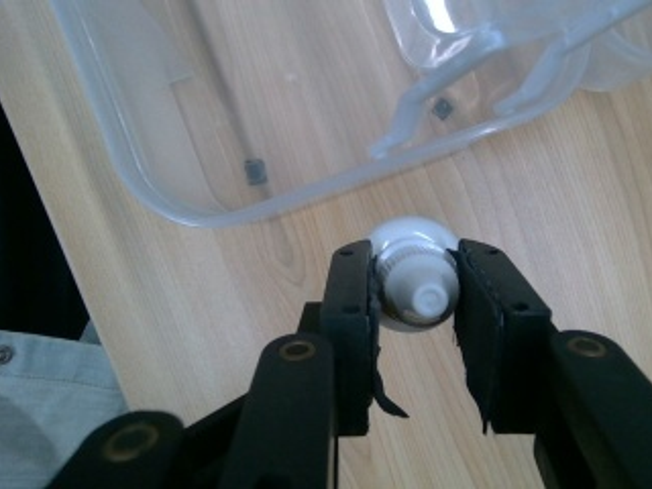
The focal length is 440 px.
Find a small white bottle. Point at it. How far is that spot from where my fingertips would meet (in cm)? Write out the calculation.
Where the fingertips would meet: at (413, 278), depth ≈ 11.2 cm
Small white bottle: at (412, 241), depth ≈ 11.0 cm
Ahead = object depth - fingertip depth = 11.0 - 11.2 = -0.2 cm
Right of the fingertips ≈ 0.0 cm
Down from the fingertips ≈ -0.9 cm
Total distance = √(ahead² + right² + down²) = √((-0.2)² + 0.0² + (-0.9)²) = 0.9 cm
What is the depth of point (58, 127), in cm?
24.8
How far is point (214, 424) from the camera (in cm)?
6.4
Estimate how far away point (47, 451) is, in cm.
26.6
